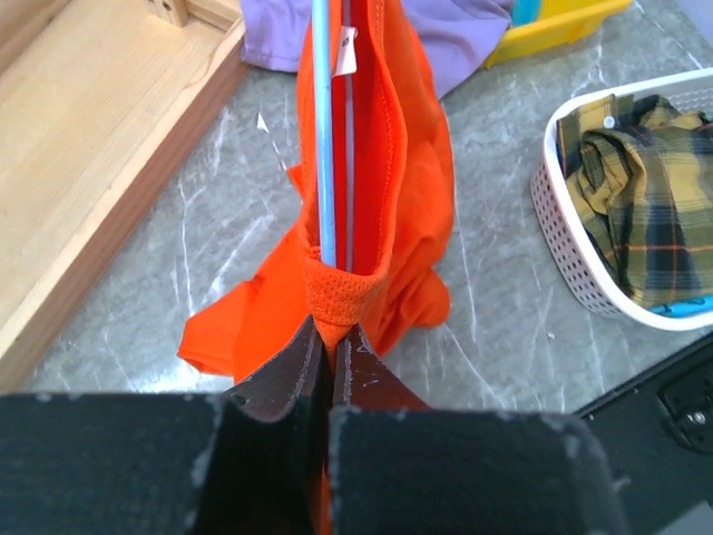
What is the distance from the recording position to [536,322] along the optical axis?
0.451 meters

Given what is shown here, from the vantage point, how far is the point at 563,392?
1.423 feet

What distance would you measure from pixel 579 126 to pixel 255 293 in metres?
0.345

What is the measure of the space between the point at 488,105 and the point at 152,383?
1.563ft

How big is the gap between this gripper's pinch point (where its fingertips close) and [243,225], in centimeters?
32.6

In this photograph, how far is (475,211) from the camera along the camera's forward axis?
0.479 m

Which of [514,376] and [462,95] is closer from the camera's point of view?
[514,376]

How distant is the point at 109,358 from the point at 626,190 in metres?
0.504

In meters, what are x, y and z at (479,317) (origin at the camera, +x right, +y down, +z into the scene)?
(0.128, 0.048, 0.447)

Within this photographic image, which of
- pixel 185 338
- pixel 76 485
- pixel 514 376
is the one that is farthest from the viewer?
pixel 514 376

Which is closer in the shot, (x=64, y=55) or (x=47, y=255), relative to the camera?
(x=47, y=255)

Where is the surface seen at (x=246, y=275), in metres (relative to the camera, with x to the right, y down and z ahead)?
(-0.108, 0.006, 0.436)

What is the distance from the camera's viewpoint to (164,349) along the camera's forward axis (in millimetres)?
409

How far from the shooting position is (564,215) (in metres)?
0.393

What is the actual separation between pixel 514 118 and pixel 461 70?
0.349 ft

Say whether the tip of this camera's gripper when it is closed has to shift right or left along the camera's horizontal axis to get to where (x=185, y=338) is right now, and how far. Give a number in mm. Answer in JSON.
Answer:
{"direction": "left", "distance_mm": 150}

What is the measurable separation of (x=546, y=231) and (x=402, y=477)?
479 mm

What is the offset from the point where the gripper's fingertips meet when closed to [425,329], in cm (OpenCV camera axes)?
(7.6, 4.1, 28.9)

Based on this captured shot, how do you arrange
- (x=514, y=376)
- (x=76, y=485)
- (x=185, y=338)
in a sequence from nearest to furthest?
(x=76, y=485)
(x=185, y=338)
(x=514, y=376)

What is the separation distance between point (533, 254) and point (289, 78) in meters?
0.341

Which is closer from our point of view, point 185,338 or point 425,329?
point 185,338

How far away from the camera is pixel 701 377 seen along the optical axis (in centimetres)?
44.2

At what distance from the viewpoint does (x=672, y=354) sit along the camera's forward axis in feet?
1.493

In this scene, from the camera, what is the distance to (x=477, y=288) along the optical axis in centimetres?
45.5

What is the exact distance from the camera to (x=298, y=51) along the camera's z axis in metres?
0.469

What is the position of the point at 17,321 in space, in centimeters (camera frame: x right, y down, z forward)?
(-27.7, 4.2, 35.3)

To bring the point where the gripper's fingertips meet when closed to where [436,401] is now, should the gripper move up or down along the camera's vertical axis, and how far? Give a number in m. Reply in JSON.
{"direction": "down", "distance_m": 0.109}
